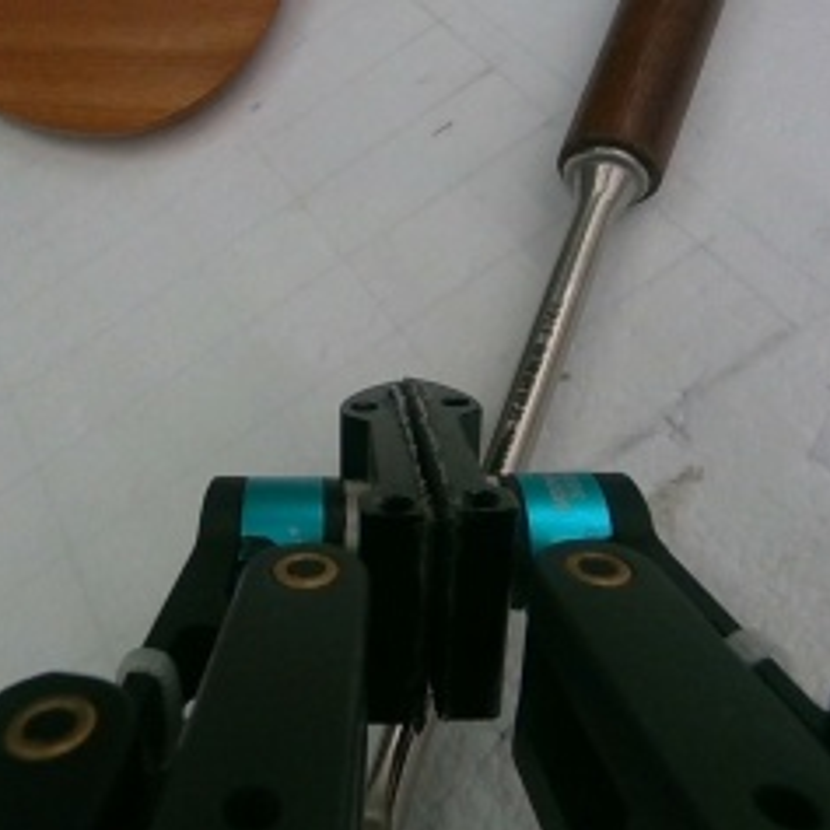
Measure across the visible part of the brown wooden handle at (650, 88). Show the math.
Real size ~ 1.6 cm
Endpoints: (596, 70), (689, 102)
Size in the image = sqrt((689 - 596)**2 + (102 - 70)**2) = 98 px
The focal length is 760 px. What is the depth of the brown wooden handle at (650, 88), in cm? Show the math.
Depth = focal length * real size / size in the image = 760 * 1.6 / 98 = 12.4 cm
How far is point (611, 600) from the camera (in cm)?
6.1
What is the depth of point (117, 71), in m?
0.175
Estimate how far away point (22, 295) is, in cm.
16.5
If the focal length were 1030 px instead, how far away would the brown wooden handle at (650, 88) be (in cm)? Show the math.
Depth = focal length * real size / size in the image = 1030 * 1.6 / 98 = 16.8 cm
